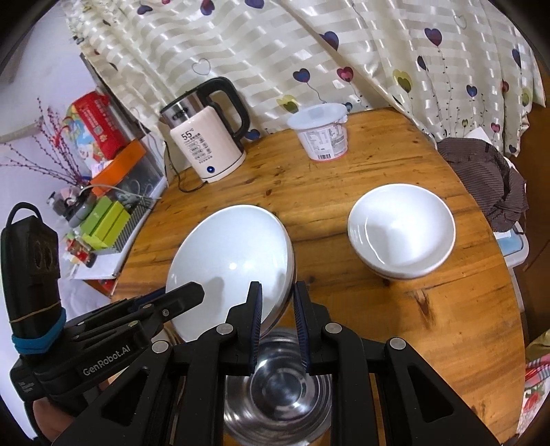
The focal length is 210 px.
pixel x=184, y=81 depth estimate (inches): 17.6
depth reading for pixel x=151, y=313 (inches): 4.4
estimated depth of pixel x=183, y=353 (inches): 2.6
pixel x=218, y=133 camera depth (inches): 18.0
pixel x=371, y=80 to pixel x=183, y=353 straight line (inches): 22.7
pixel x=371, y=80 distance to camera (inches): 14.5
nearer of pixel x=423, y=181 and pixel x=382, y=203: pixel x=382, y=203
